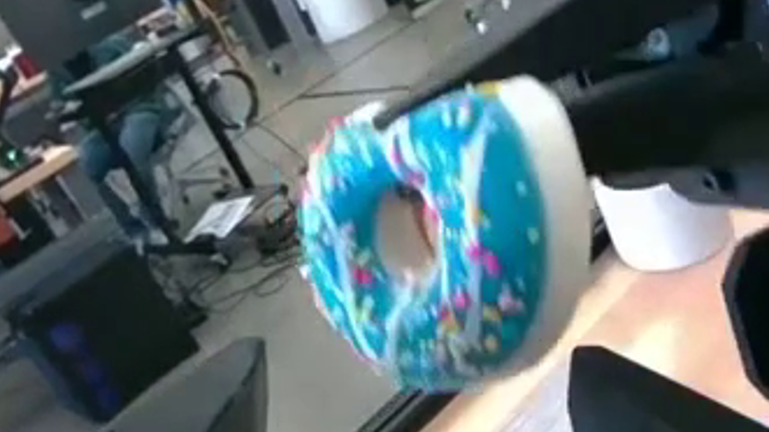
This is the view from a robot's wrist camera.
- What's the distance from my viewpoint to the blue sprinkled donut @ 449,296? A rough figure will do. Tell me briefly.
- The depth is 10 centimeters.
- which way in the cam pic up or down so the jaws face the blue sprinkled donut @ 449,296
Tell me briefly.
- That's a move up.
